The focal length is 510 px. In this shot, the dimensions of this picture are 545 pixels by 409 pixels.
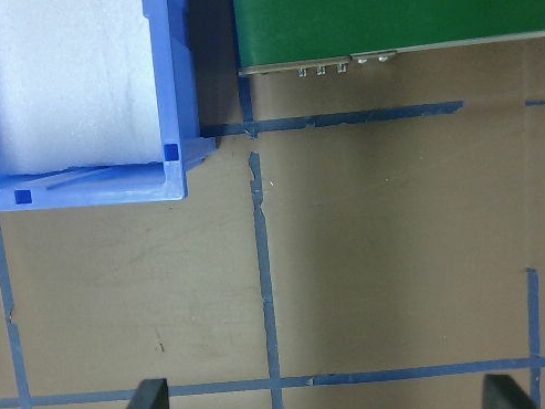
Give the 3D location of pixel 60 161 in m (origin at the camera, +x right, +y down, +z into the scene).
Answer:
(-0.174, -0.035, 0.424)

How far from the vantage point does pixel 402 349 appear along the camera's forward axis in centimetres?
47.2

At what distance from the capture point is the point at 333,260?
1.513ft

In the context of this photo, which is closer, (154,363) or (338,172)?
(338,172)

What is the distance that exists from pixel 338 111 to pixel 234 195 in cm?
11.7

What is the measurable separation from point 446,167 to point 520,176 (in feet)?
0.214

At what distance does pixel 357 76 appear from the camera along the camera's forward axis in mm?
436

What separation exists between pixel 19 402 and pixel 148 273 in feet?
0.600

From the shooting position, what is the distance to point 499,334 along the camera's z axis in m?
0.466

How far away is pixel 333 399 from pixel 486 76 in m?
0.322

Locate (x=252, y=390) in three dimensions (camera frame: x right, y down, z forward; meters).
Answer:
(-0.019, 0.175, 0.483)

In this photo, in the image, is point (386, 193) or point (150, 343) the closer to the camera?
point (386, 193)

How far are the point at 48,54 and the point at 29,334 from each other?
25.6 cm

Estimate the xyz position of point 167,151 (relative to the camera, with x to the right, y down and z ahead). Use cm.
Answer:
(-6.4, -3.2, 31.3)

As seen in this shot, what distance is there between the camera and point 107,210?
462mm

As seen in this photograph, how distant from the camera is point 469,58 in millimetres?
431

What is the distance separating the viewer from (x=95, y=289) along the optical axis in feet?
1.553

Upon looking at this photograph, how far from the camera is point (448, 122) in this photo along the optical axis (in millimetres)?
439

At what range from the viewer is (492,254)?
0.455 metres

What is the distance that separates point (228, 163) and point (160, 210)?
7.4 cm

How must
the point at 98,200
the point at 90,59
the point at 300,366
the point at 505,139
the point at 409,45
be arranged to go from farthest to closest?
the point at 300,366 → the point at 505,139 → the point at 90,59 → the point at 409,45 → the point at 98,200

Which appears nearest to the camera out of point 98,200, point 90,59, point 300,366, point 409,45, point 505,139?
point 98,200

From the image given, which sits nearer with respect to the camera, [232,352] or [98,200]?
[98,200]
